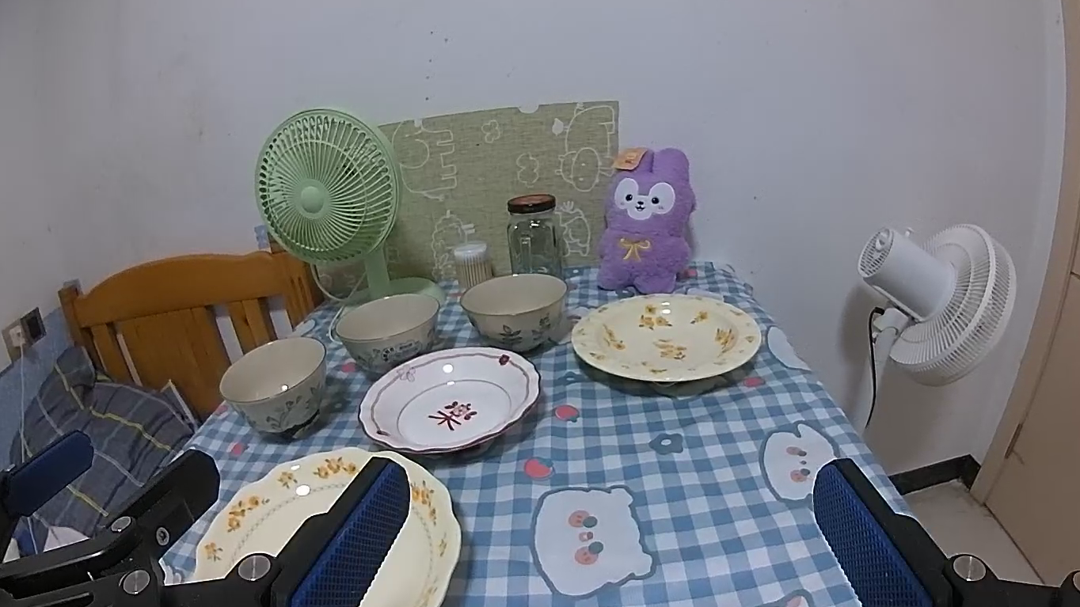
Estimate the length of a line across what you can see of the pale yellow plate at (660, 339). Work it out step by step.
Real size ≈ 20.3 cm
Opposite edges: (572, 339), (760, 339)
Size in the image = 760 - 572 = 188 px
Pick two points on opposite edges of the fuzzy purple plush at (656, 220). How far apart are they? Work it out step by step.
Real size ≈ 12.0 cm
Opposite edges: (605, 215), (686, 223)
Size in the image = √((686 - 605)² + (223 - 215)²) = 81 px
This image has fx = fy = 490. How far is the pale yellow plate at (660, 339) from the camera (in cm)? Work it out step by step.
Distance = focal length × real size / size in the image = 490 × 20.3 / 188 = 52.9 cm
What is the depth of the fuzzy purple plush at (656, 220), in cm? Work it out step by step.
Distance = focal length × real size / size in the image = 490 × 12.0 / 81 = 72.6 cm
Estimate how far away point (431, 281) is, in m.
0.759
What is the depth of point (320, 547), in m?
0.073
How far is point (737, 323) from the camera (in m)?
0.545
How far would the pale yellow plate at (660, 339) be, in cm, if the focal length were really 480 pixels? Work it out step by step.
Distance = focal length × real size / size in the image = 480 × 20.3 / 188 = 51.8 cm
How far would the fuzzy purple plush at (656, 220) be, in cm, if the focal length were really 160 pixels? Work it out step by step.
Distance = focal length × real size / size in the image = 160 × 12.0 / 81 = 23.7 cm
